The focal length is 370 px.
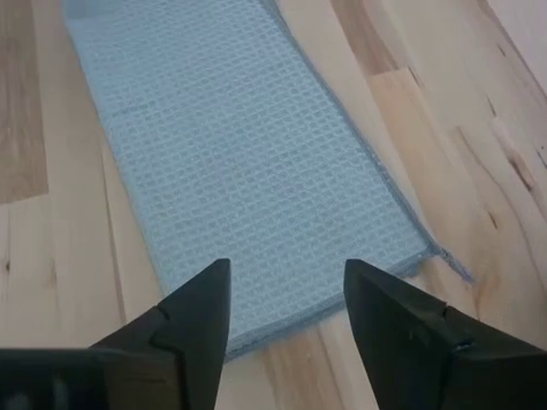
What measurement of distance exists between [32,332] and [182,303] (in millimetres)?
227

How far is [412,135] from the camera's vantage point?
11.48 inches

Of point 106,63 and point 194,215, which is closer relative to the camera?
point 194,215

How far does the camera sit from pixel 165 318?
2.64 inches

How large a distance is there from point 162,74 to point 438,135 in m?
0.226

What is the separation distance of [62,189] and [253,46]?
0.194 m

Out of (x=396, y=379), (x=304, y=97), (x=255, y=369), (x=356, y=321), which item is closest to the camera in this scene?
(x=396, y=379)

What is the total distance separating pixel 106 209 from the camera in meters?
0.267

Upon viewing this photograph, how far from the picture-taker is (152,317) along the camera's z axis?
6.8 cm

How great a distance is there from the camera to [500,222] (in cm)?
26.9

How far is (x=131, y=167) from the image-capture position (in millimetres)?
279

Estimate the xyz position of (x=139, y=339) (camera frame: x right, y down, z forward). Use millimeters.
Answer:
(-22, 22, 60)

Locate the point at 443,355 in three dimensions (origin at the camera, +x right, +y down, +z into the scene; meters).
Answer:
(0.027, 0.024, 0.061)

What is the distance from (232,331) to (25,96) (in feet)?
0.840

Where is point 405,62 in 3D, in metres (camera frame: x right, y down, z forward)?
(0.109, -0.117, 0.314)

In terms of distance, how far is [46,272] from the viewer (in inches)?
9.89

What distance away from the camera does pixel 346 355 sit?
9.38 inches

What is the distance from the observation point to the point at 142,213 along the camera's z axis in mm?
267

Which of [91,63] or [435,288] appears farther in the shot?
[91,63]

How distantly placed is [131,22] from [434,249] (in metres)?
0.311

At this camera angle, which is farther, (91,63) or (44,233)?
(91,63)

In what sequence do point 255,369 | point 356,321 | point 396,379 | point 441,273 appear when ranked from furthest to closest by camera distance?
point 441,273 > point 255,369 > point 356,321 > point 396,379

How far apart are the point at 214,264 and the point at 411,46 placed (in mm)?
296
